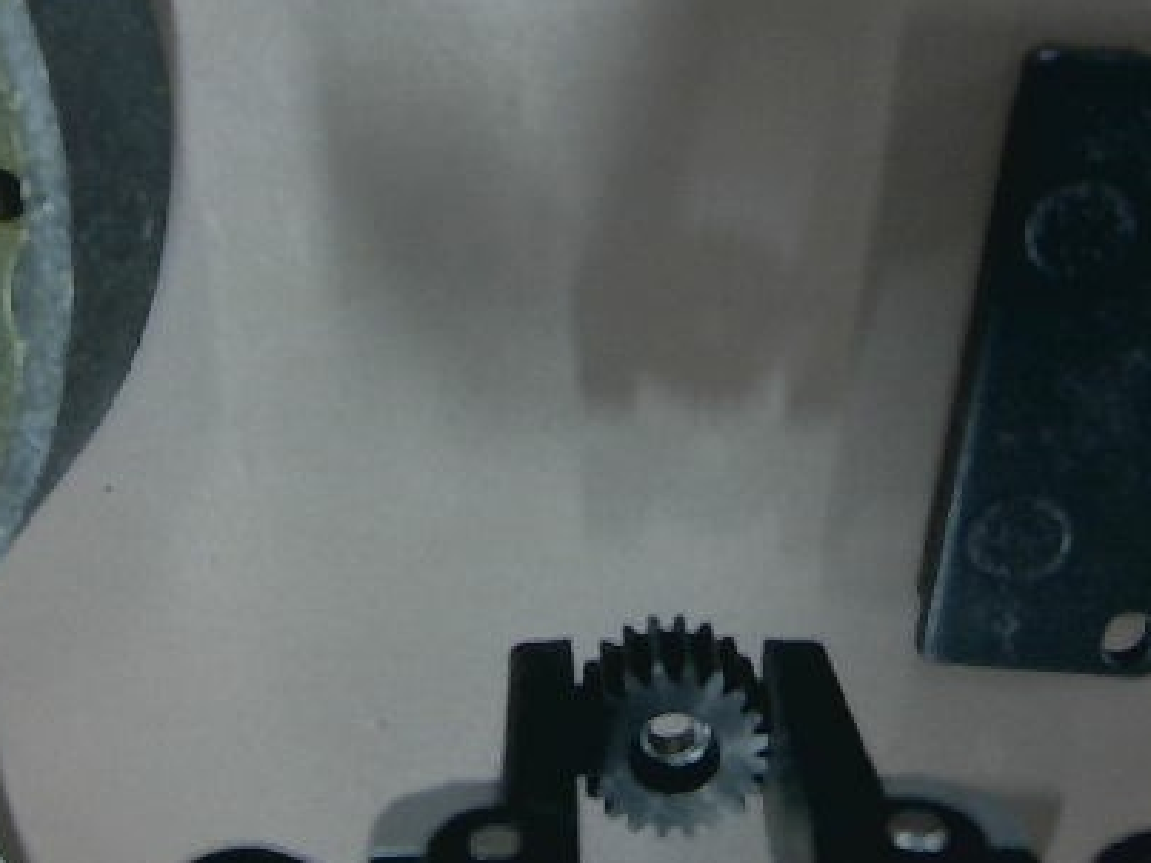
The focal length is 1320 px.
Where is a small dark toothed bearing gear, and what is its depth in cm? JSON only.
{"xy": [681, 758], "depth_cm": 15.5}
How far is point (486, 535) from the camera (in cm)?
19.8
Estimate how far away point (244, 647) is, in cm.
20.8
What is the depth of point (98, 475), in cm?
19.7
